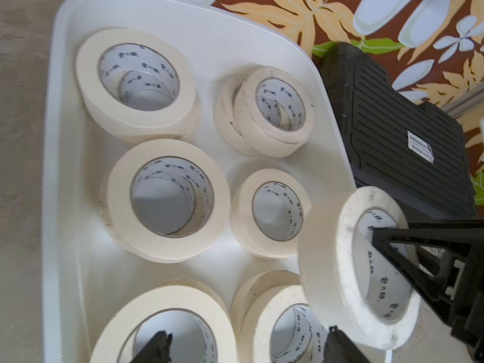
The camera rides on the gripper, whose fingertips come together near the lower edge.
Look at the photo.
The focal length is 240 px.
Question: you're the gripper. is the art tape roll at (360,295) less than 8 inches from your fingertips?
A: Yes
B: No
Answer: A

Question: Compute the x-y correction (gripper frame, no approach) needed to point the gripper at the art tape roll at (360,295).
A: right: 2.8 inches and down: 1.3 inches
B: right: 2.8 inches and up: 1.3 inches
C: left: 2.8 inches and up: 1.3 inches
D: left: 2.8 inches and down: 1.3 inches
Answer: A

